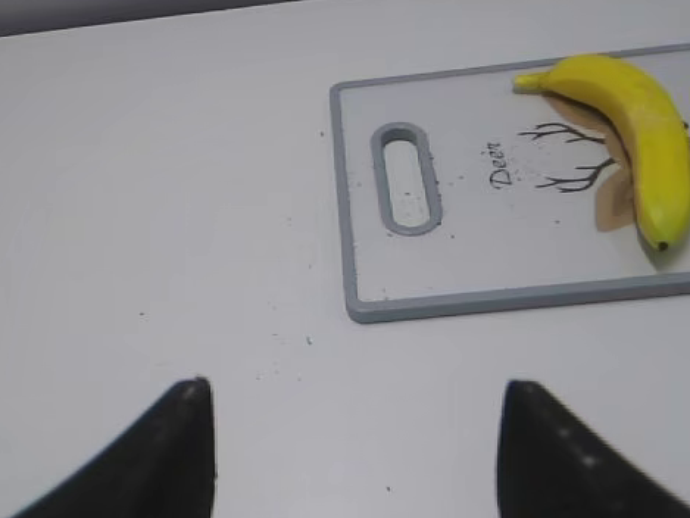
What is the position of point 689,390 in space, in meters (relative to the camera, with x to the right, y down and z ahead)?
(0.177, 0.068, 0.379)

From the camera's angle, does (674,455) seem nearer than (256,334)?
Yes

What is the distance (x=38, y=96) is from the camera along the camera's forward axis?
605mm

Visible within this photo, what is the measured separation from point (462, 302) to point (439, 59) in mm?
252

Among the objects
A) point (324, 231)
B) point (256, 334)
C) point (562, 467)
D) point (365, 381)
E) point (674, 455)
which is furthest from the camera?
point (324, 231)

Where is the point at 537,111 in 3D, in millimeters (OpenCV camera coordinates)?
(140, -107, 524)

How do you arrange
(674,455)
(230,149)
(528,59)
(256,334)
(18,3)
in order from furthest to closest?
(18,3)
(528,59)
(230,149)
(256,334)
(674,455)

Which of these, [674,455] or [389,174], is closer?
[674,455]

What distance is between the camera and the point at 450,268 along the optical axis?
43.7 centimetres

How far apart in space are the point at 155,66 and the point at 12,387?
0.314 m

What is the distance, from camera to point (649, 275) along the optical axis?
0.421 meters

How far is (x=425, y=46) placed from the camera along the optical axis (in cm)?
60.1

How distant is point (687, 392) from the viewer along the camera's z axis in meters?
0.379

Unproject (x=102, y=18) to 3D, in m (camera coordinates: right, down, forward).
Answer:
(-0.237, -0.235, 0.704)

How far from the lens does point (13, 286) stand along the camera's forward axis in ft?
1.531

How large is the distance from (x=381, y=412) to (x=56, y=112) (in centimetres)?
38.1

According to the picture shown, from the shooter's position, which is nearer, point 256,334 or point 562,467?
point 562,467

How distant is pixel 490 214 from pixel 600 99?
12.1cm

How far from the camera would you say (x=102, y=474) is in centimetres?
8.8

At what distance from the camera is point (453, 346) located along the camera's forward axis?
1.341 ft

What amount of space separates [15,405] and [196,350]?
4.04 inches

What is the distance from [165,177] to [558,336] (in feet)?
0.963

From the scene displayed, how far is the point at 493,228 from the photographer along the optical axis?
0.455 meters
